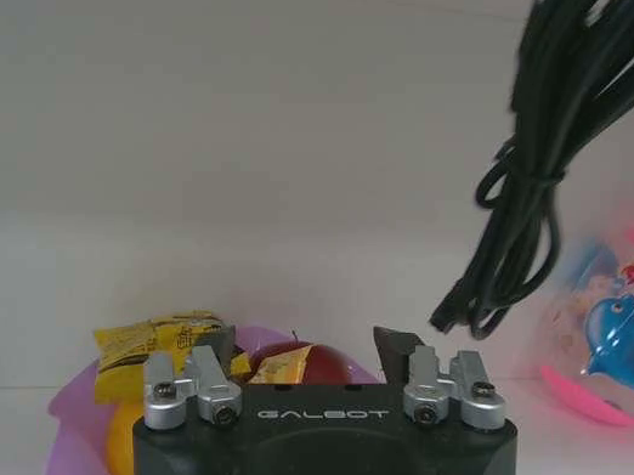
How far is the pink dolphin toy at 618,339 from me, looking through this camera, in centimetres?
48.6
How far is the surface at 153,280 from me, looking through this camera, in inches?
17.1
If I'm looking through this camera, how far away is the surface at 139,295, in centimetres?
43.5
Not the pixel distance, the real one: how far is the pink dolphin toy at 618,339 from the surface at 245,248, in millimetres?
376
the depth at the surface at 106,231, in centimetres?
41.1
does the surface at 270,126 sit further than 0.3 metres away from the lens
yes
